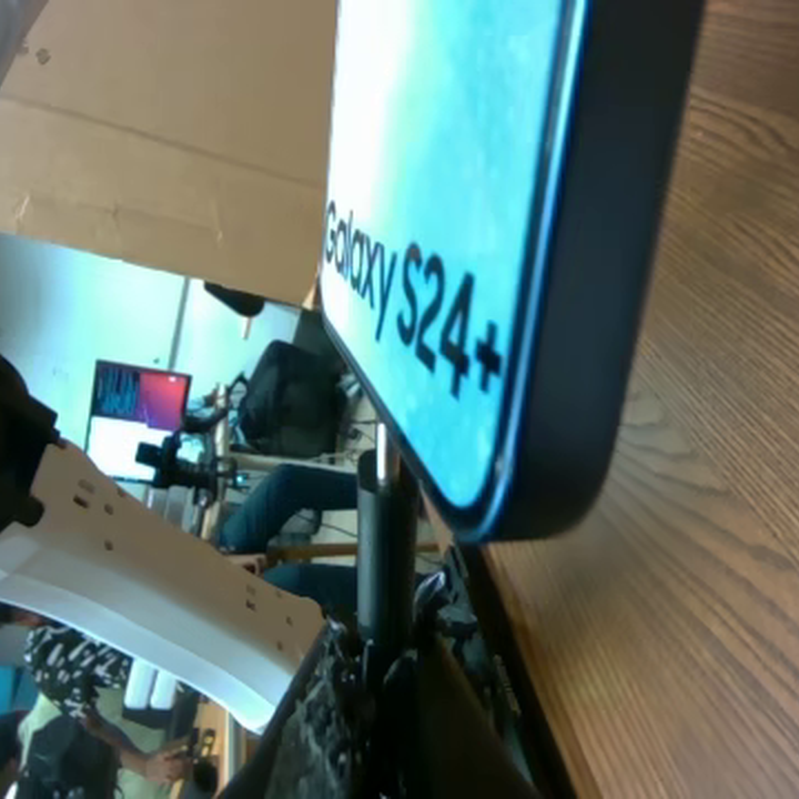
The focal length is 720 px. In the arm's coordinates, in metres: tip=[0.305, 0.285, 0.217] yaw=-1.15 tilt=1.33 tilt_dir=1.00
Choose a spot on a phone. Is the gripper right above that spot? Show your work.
Phone: pixel (511, 98)
Going straight down, the gripper lands: right of the image
Gap right in the image: about 0.067 m (measured parallel to the ground, though from here the point appears left of the landing spot)
Gap up in the image: about 0.020 m
Image right, in the arm's axes = (cos(yaw), sin(yaw)) = (cos(-1.15), sin(-1.15)) = (0.408, -0.913)
Image up, in the arm's axes = (-sin(yaw), cos(yaw)) = (0.913, 0.408)
Move = gap right * image right + gap up * image up = 0.067 * (0.408, -0.913) + 0.020 * (0.913, 0.408) = (0.046, -0.053) m
New position = tip + move = (0.305, 0.285) + (0.046, -0.053) = (0.351, 0.232) m
Length of the move = sqrt(0.046^2 + (-0.053)^2) = 0.070 m
Lined up (within 0.02 m)? 0.070 >= 0.02, so no
